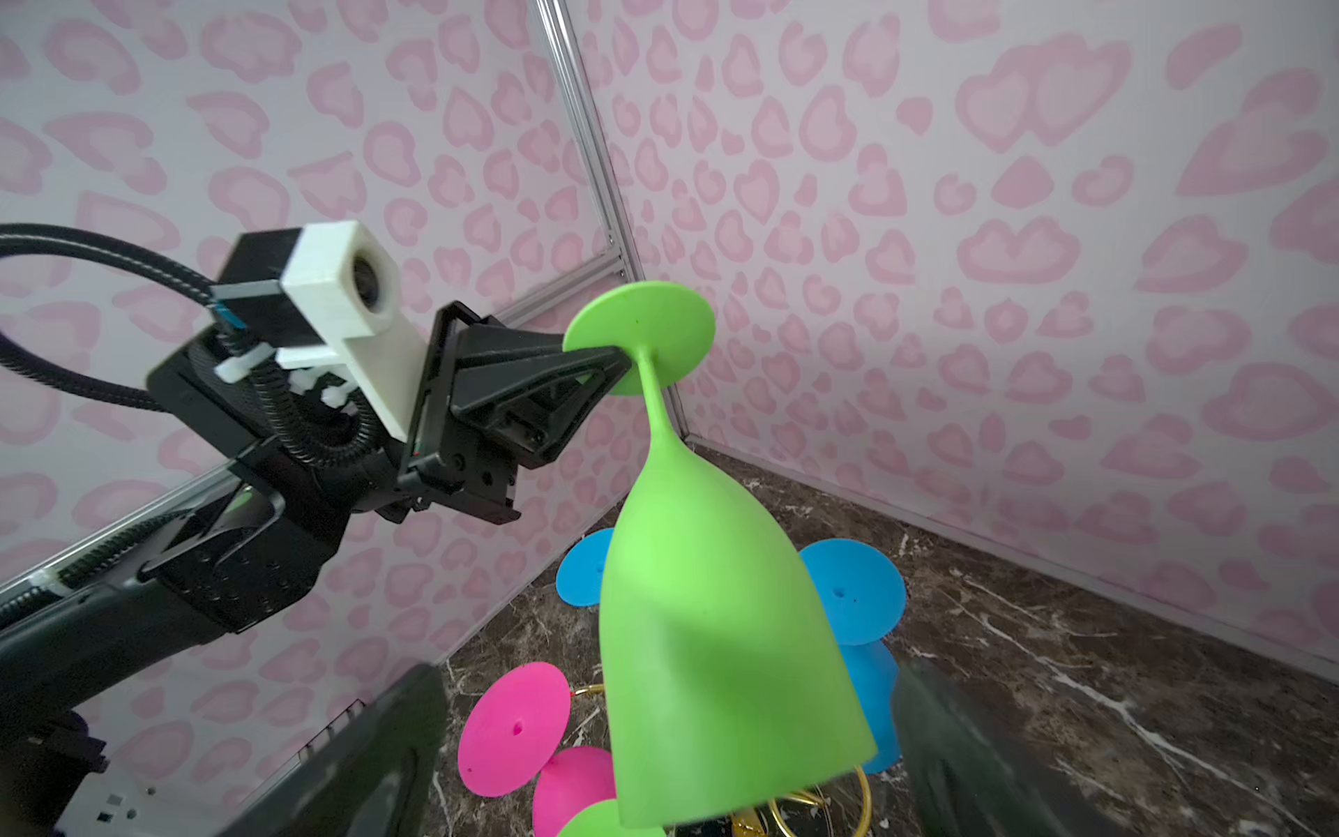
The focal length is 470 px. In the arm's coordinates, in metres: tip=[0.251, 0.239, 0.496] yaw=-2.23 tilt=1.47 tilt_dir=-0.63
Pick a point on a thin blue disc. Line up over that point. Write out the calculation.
Thin blue disc: at (858, 579)
Where the gripper would land: (699, 765)
Offset right in the image ≈ 0.082 m
Offset up in the image ≈ 0.156 m
Image right, in the arm's axes = (cos(yaw), sin(yaw)) = (cos(-2.23), sin(-2.23)) = (-0.612, -0.790)
Image up, in the arm's axes = (-sin(yaw), cos(yaw)) = (0.790, -0.612)
Move = offset right × image right + offset up × image up = 0.082 × (-0.612, -0.790) + 0.156 × (0.790, -0.612) = (0.073, -0.160) m
Goal = tip + move = (0.251, 0.239) + (0.073, -0.160) = (0.324, 0.079) m
Length of the move = √(0.073² + (-0.160)²) = 0.176 m
Lined up before the move (within 0.02 m)? 0.176 ≥ 0.02, so no
